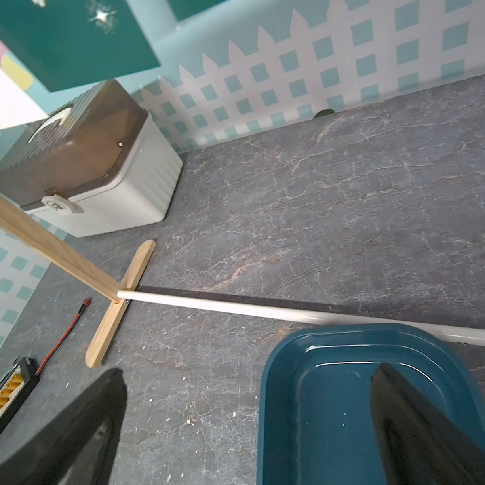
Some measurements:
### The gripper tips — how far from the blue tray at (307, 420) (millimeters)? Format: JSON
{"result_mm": 228}

